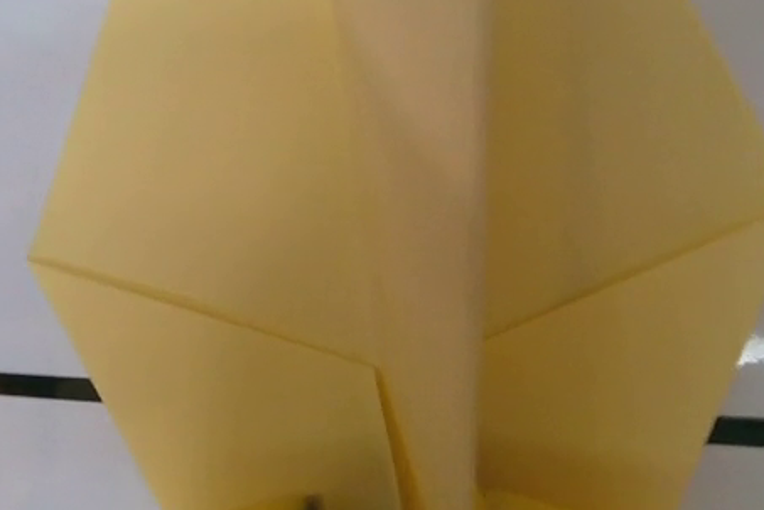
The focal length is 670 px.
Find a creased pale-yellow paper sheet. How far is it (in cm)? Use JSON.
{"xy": [301, 299], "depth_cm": 9.5}
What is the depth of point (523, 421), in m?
0.09
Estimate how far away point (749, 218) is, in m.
0.08
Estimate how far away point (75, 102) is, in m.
0.11
